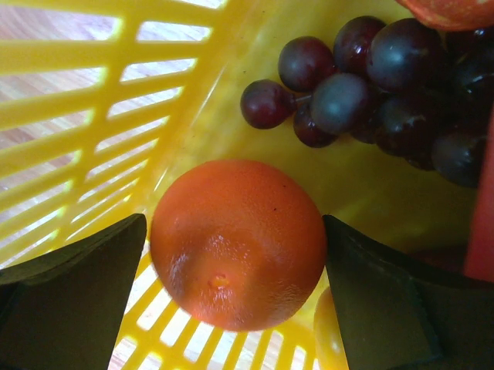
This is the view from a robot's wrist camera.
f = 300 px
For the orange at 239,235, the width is 7.1 cm.
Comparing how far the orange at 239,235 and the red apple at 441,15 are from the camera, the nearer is the red apple.
